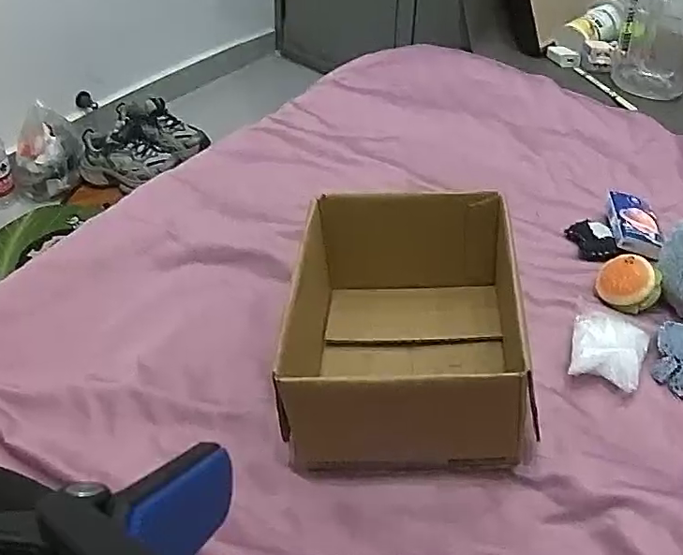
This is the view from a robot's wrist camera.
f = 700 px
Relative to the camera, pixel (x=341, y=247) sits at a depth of 568 mm.
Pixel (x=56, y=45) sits 1446 mm from the camera.
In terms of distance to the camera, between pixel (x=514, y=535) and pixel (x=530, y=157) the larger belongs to pixel (x=530, y=157).
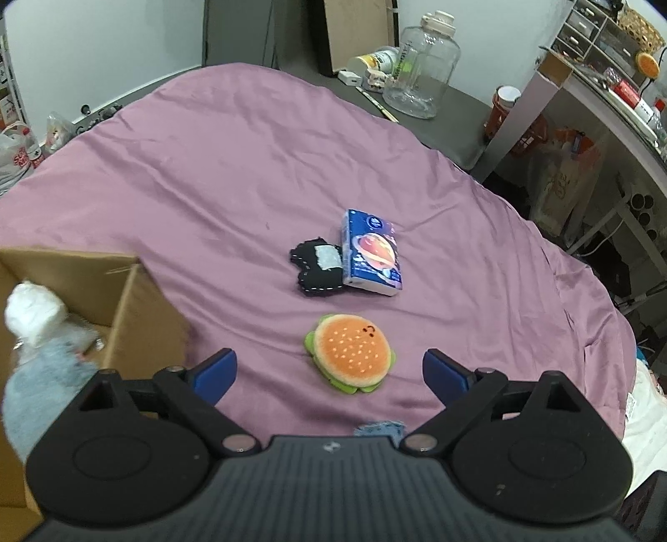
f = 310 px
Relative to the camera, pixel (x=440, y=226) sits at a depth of 313 mm.
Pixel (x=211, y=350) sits 203 mm from the camera.
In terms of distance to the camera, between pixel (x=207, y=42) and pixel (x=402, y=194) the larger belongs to pixel (x=207, y=42).
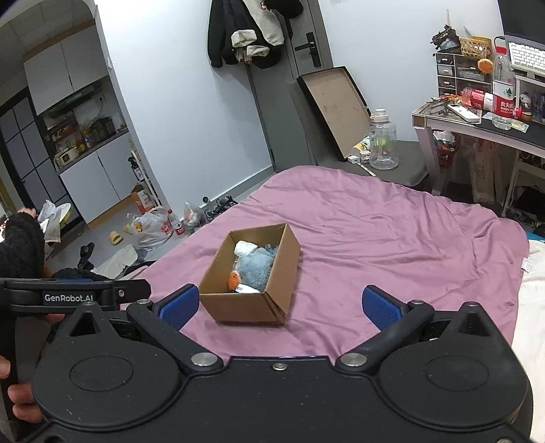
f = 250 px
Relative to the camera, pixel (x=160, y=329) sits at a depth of 67 mm.
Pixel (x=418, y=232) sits 528 mm from the camera.
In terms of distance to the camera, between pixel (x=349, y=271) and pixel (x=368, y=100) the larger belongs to pixel (x=368, y=100).
